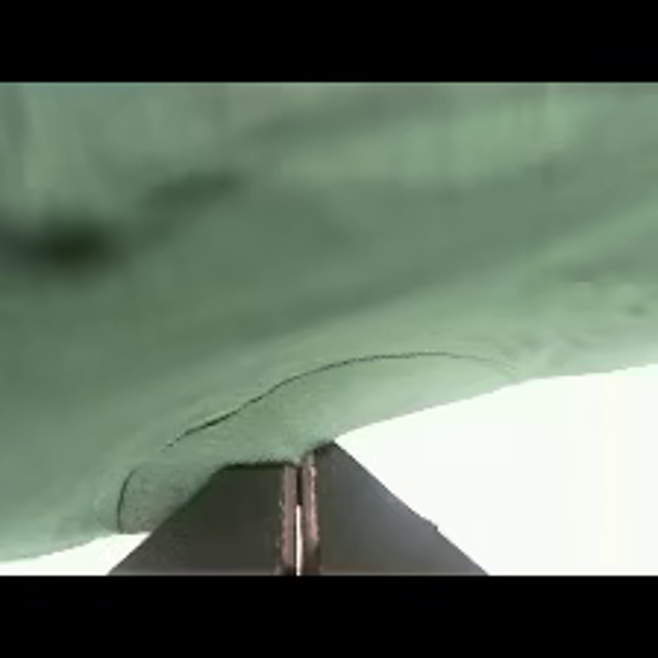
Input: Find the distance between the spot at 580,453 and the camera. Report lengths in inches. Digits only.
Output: 18.2
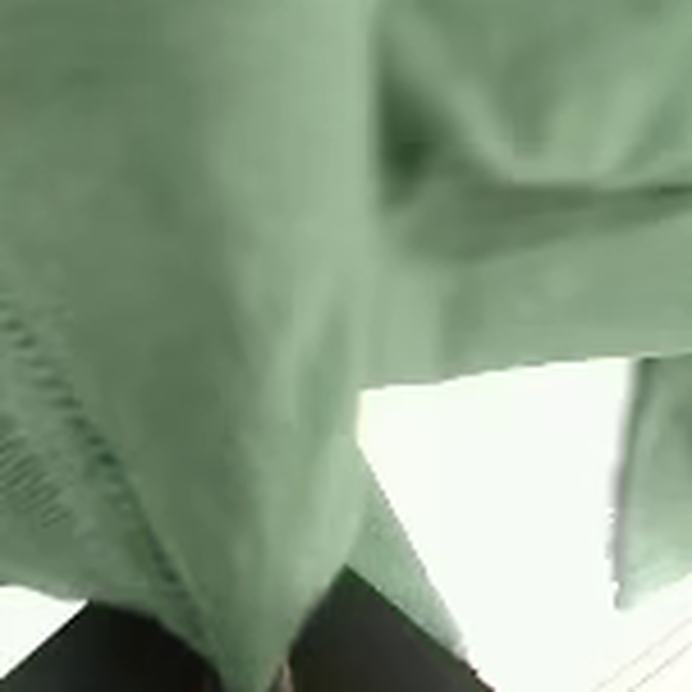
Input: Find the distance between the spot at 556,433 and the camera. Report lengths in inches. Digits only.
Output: 12.5
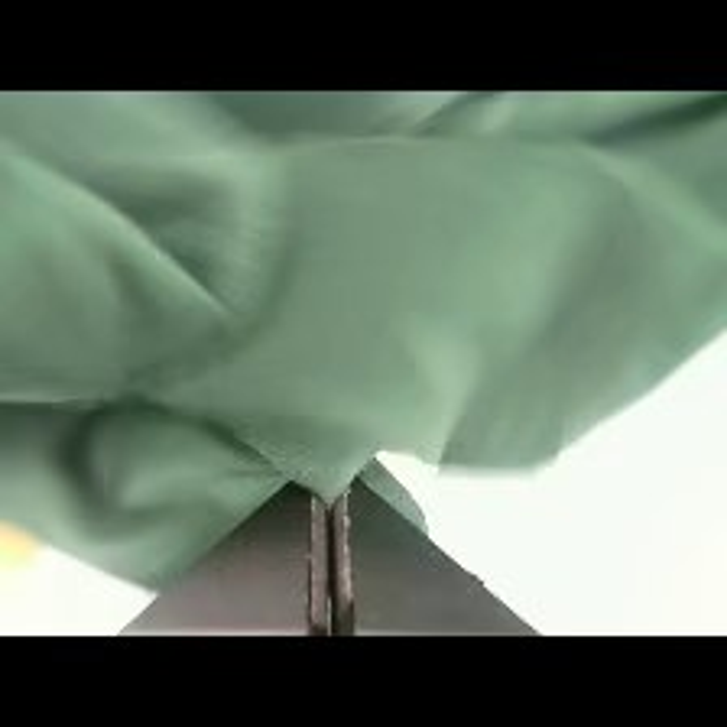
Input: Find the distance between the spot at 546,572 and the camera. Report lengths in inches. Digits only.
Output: 16.1
